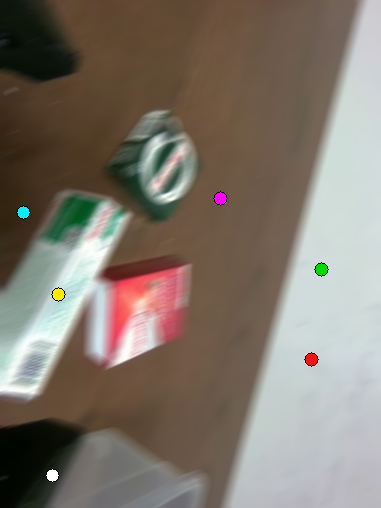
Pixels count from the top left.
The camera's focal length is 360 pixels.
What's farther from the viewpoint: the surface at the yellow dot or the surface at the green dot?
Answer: Of the surface at the yellow dot and the surface at the green dot, the one farther from the camera is the surface at the green dot.
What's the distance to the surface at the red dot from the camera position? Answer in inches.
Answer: The camera sees the surface at the red dot at a depth of 21.6 inches.
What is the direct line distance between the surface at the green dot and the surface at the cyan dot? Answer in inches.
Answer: The distance separating the surface at the green dot and the surface at the cyan dot is roughly 18.0 inches.
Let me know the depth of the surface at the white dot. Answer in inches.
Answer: The picture puts the surface at the white dot at a depth of 3.0 inches.
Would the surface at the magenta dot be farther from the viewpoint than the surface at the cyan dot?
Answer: Yes.
